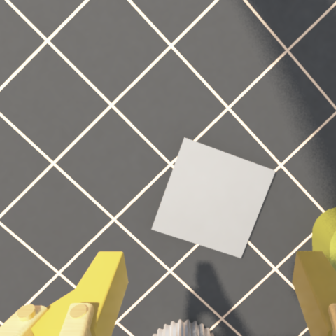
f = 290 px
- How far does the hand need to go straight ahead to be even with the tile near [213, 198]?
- 3.5 inches
